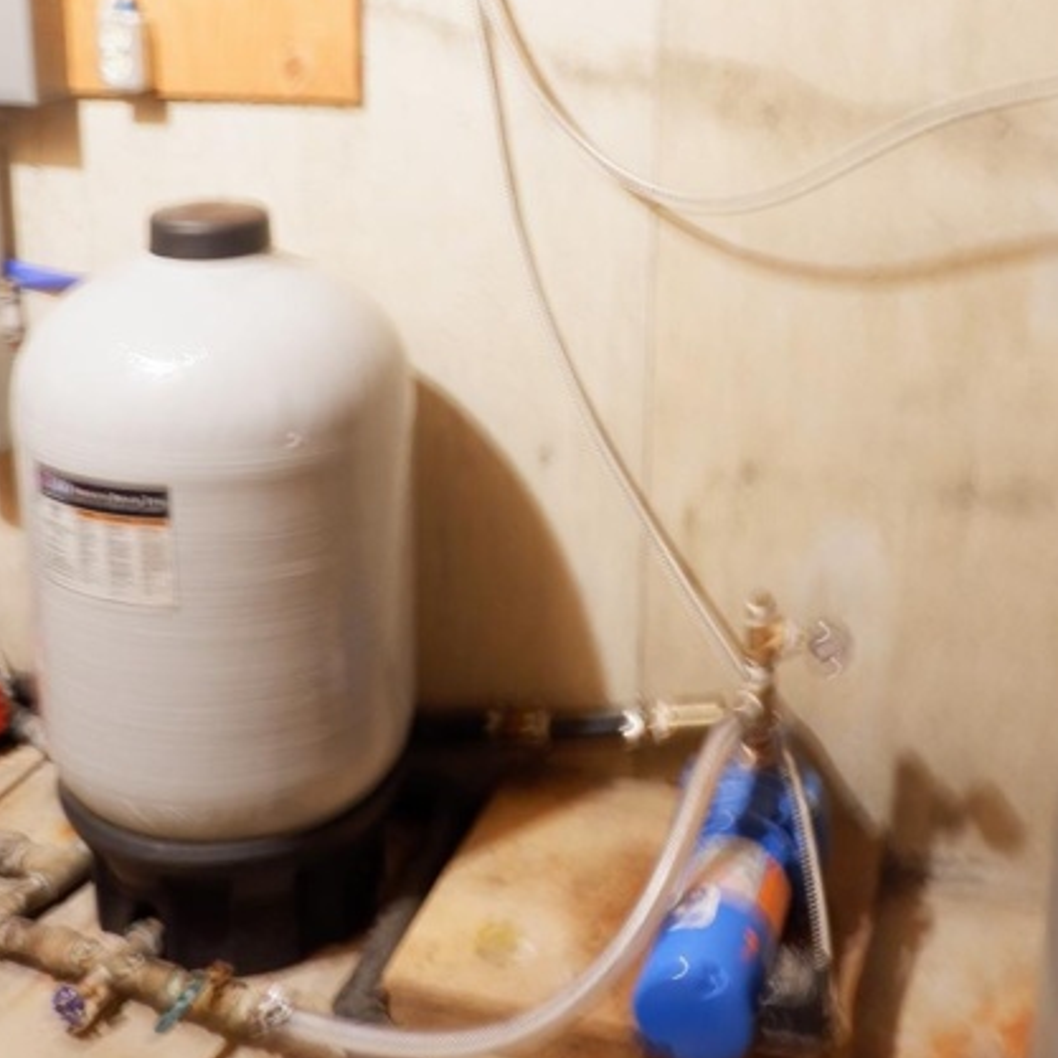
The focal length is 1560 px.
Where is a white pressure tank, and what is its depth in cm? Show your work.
Position in the image: (216, 534)
Opposite edges: (206, 204), (232, 838)
Span in the image = √((232 − 206)² + (838 − 204)²) = 635 px
True span ≈ 63.3 cm
Distance from the camera = focal length × true span / span in the image = 1560 × 63.3 / 635 = 155.5 cm
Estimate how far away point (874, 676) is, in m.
1.780
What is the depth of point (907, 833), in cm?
180.9
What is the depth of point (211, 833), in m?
1.605
